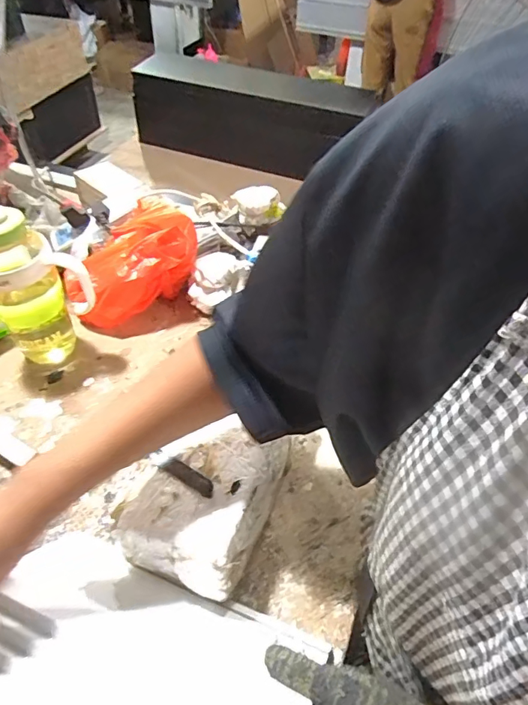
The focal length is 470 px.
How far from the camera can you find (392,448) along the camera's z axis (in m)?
0.300

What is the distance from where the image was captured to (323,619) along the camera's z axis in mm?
452

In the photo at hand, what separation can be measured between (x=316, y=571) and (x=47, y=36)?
7.036ft

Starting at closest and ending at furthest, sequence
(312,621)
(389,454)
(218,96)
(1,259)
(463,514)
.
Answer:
(463,514), (389,454), (312,621), (1,259), (218,96)

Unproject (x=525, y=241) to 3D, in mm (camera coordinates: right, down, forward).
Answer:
(104, -44, 188)

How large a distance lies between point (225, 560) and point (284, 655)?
8.6 cm

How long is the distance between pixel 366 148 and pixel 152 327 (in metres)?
0.547

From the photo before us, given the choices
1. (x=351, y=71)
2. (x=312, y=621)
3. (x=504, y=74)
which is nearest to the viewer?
(x=504, y=74)

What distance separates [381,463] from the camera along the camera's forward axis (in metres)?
0.322

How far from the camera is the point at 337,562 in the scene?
1.601 feet

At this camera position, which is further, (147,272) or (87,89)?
(87,89)

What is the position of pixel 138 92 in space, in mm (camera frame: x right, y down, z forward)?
(-474, -986, 1790)

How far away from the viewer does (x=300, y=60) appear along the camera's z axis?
2.525 meters

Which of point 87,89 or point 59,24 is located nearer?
point 59,24

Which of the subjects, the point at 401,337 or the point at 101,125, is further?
the point at 101,125

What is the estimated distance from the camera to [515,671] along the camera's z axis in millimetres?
206

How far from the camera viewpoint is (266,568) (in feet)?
1.605

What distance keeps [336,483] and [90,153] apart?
2199 millimetres

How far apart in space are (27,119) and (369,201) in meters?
2.134

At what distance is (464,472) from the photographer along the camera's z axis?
9.01 inches

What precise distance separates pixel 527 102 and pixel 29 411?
2.122ft

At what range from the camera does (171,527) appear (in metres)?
0.430

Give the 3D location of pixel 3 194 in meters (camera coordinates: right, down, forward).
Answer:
(-0.497, -0.300, 0.901)
